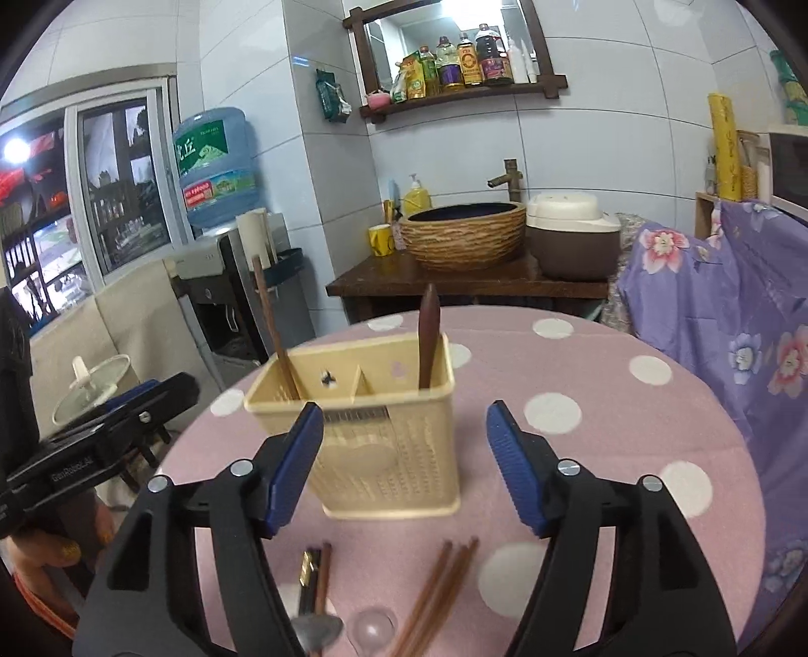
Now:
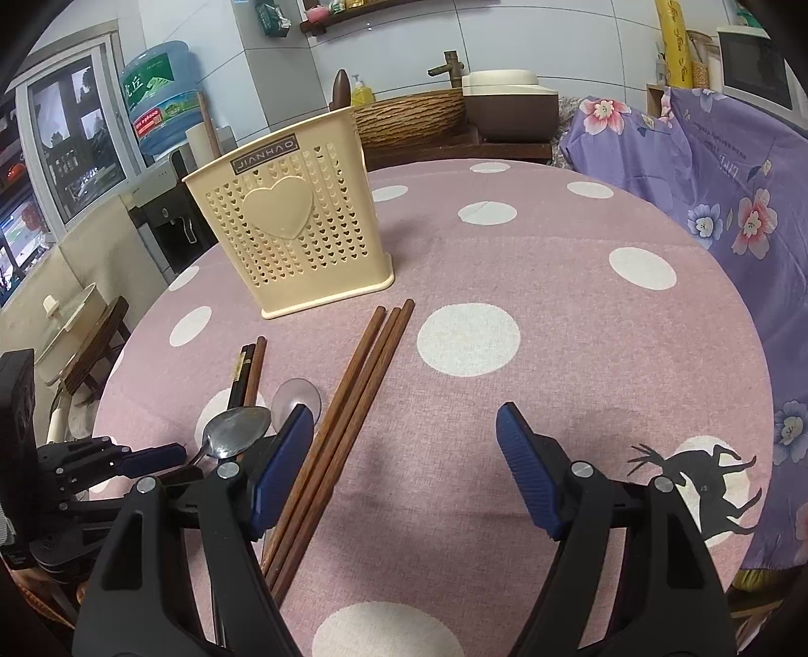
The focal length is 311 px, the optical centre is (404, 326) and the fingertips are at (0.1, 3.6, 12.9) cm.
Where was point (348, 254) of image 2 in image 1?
[422, 489]
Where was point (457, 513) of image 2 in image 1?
out of view
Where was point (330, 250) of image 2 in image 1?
[404, 486]
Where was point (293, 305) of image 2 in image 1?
[358, 513]
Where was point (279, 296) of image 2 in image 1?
[344, 504]
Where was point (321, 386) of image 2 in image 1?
[391, 611]
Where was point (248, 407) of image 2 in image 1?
[322, 618]
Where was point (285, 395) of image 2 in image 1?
[361, 621]
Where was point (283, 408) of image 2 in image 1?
[358, 630]
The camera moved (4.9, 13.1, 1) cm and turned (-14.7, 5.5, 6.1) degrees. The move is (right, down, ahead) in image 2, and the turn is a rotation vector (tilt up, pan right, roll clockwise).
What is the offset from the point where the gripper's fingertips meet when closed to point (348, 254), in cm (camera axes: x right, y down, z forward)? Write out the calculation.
In image 1: (422, 489)
Lens distortion: too large to triangulate
Depth by eye: about 24.6 cm
Right of the camera: about -4.6 cm
Down from the camera: about -5.9 cm
From the fingertips = (right, down, depth) - fingertips = (-4.6, -5.9, 24.6) - (0.1, 3.6, 12.9) = (-4.7, -9.5, 11.7) cm
Between the fingers? no
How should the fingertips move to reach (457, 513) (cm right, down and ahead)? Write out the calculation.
In image 1: out of view, so can't triangulate
Depth by eye: about 12.8 cm
Right of the camera: about 2.5 cm
Down from the camera: about 8.9 cm
From the fingertips = (right, down, depth) - fingertips = (2.5, 8.9, 12.8) - (0.1, 3.6, 12.9) = (2.4, 5.3, -0.1) cm
Between the fingers? no
